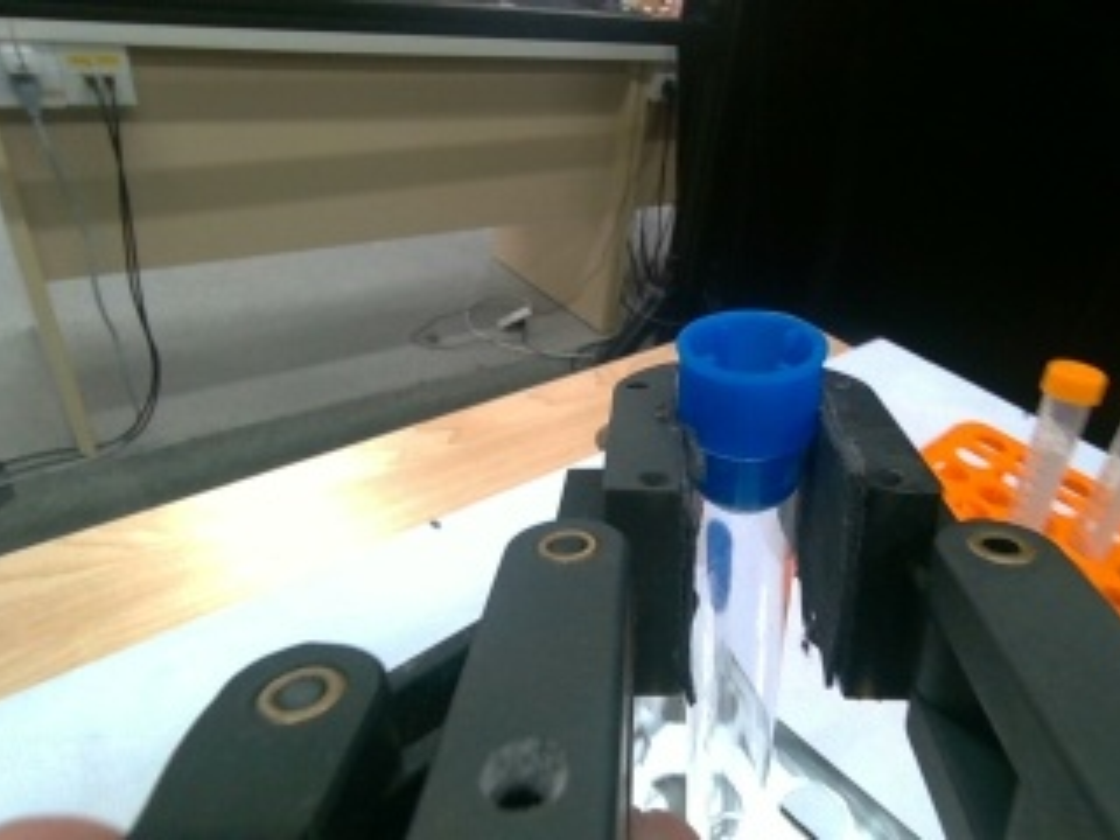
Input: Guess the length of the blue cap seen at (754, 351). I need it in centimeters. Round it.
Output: 3 cm
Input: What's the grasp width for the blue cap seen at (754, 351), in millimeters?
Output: 17 mm
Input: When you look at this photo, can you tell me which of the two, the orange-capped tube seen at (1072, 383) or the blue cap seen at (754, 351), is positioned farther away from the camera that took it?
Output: the orange-capped tube
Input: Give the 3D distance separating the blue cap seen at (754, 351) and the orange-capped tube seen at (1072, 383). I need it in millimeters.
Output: 244 mm
